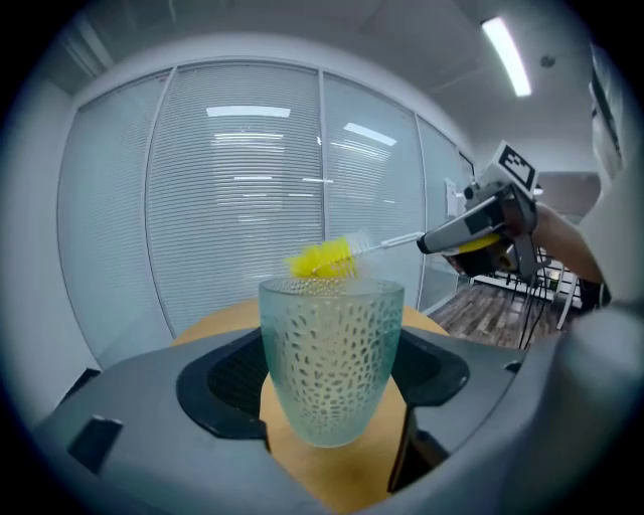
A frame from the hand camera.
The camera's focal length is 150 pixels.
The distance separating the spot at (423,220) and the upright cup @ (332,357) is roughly 168.5 centimetres.
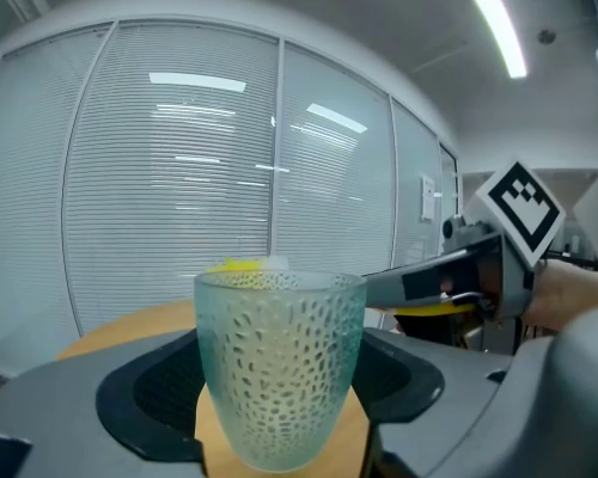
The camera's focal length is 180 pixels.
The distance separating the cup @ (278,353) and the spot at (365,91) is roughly 184.1 centimetres.
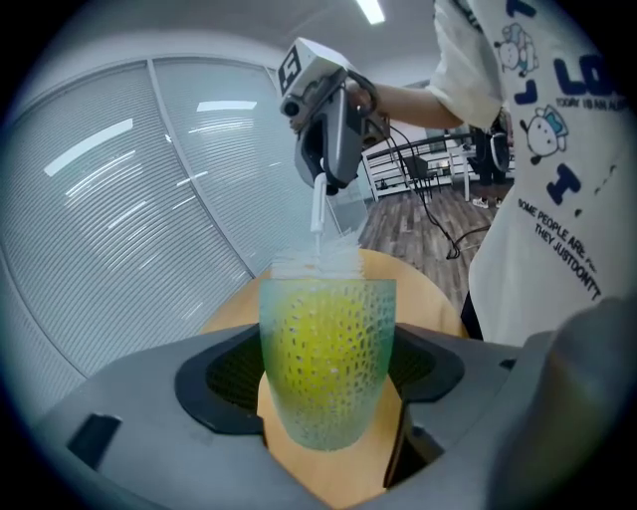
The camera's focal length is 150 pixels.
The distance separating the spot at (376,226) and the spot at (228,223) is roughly 212.3 centimetres.
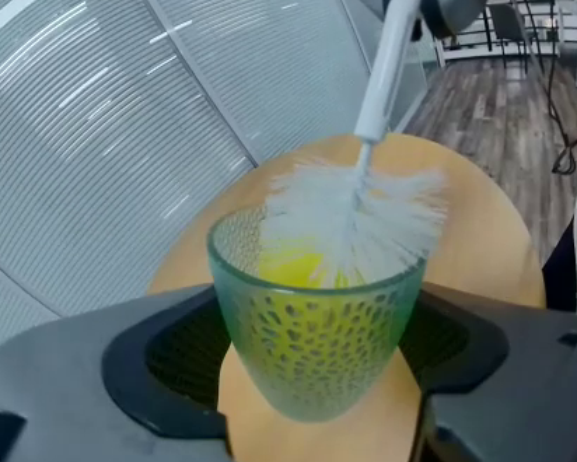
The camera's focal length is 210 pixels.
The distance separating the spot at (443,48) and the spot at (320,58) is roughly 278.2 centimetres.
